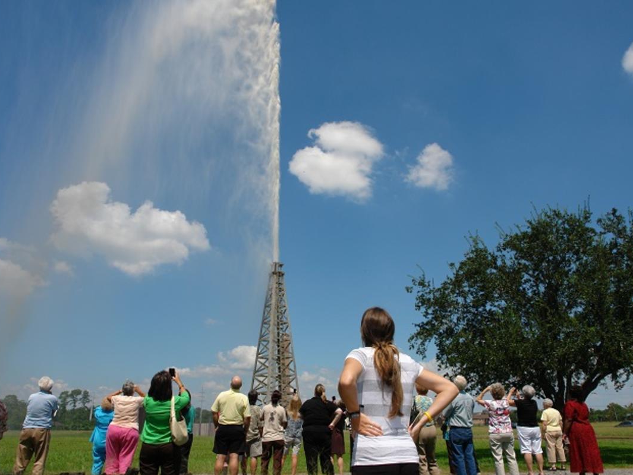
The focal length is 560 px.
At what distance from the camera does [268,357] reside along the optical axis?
43427mm

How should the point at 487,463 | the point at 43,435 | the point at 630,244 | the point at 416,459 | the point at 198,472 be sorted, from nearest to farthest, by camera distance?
1. the point at 416,459
2. the point at 43,435
3. the point at 198,472
4. the point at 487,463
5. the point at 630,244

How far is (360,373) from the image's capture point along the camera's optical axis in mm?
3682

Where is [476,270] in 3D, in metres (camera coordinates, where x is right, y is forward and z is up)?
(7.52, 26.41, -1.54)

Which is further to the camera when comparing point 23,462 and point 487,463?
point 487,463

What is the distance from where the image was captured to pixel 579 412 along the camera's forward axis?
1079 centimetres

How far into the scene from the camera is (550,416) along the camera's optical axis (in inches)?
643

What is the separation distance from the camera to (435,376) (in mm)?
3936

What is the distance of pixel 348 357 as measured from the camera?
3717 mm

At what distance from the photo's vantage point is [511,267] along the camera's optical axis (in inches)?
1036

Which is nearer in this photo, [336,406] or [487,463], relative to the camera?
[336,406]

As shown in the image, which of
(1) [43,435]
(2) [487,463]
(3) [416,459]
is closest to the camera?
(3) [416,459]

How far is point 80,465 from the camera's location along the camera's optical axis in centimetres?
1820

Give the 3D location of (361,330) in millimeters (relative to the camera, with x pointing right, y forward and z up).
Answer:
(314, 3922, -649)

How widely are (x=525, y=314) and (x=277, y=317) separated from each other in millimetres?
22506

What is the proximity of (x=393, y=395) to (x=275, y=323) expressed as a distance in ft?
133

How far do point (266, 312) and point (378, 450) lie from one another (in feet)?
133

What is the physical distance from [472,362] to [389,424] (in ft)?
70.8

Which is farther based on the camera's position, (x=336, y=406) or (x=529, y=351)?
(x=529, y=351)

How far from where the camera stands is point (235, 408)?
11009mm

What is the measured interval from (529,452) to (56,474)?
1180cm

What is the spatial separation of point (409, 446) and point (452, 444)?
26.6 ft

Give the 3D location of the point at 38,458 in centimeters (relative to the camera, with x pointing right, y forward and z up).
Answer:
(-556, 1133, -441)
